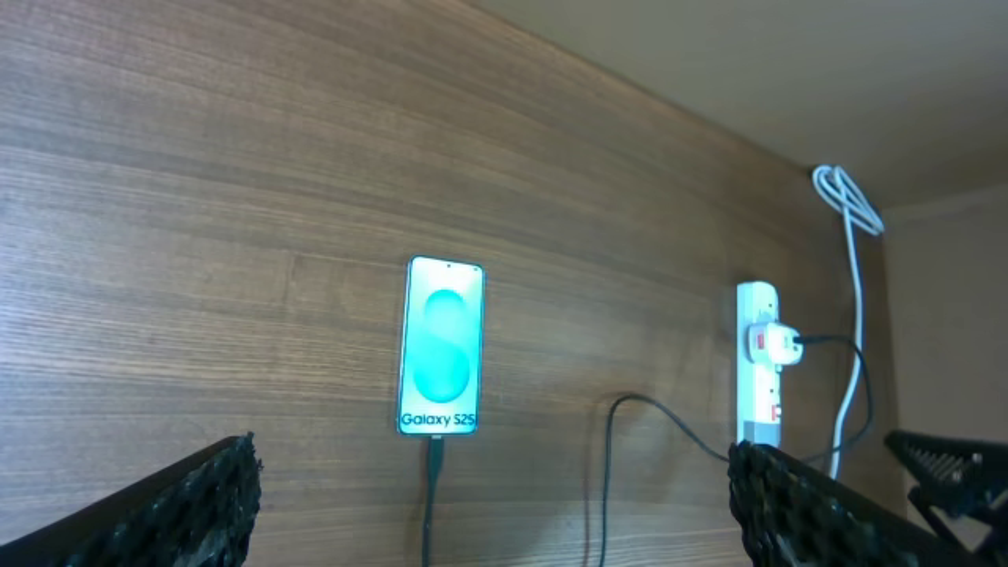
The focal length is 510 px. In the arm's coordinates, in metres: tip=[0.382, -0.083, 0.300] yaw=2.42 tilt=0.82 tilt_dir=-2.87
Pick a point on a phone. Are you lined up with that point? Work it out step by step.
Phone: at (443, 320)
Spot straight below the gripper: (279, 405)
Offset right in the picture ≈ 0.122 m
Offset up in the picture ≈ 0.072 m
Picture right, in the arm's axes = (cos(yaw), sin(yaw)) = (cos(2.42), sin(2.42)) = (-0.751, 0.661)
Picture up, in the arm's axes = (-sin(yaw), cos(yaw)) = (-0.661, -0.751)
Move = offset right × picture right + offset up × picture up = 0.122 × (-0.751, 0.661) + 0.072 × (-0.661, -0.751) = (-0.139, 0.027) m
Goal = tip + move = (0.382, -0.083) + (-0.139, 0.027) = (0.243, -0.056) m
Distance to move = √((-0.139)² + 0.027²) = 0.142 m
Lined up (within 0.02 m)? 0.142 ≥ 0.02, so no
